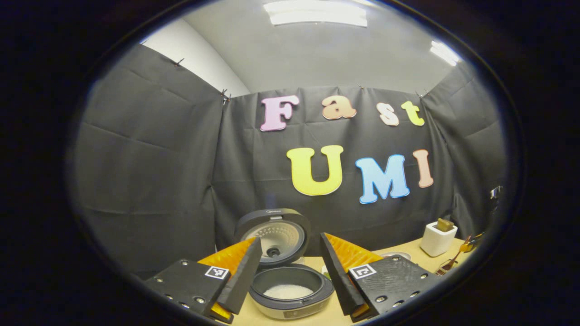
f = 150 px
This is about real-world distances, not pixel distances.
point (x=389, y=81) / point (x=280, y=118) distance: 273.1 cm
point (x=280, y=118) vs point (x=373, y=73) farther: point (x=373, y=73)
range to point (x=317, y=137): 90.8 cm
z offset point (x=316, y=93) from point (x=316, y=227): 29.4 cm
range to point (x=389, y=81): 190.9 cm
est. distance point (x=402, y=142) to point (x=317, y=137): 63.5 cm
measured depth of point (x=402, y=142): 78.8 cm
